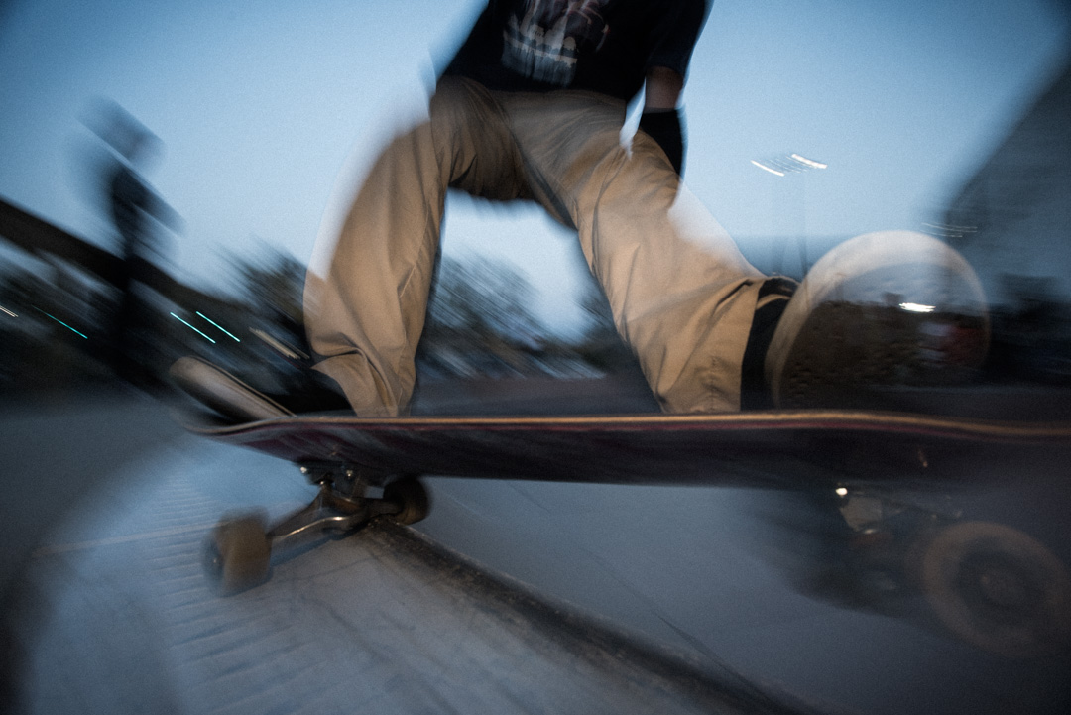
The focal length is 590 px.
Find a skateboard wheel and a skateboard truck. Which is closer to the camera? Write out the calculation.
Skateboard wheel: at (238, 553), depth: about 38.4 cm
Skateboard truck: at (309, 523), depth: about 46.1 cm
Comparison: 38.4 < 46.1
Answer: skateboard wheel
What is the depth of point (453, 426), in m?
0.323
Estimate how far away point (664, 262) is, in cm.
35.3
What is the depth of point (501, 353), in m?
0.583
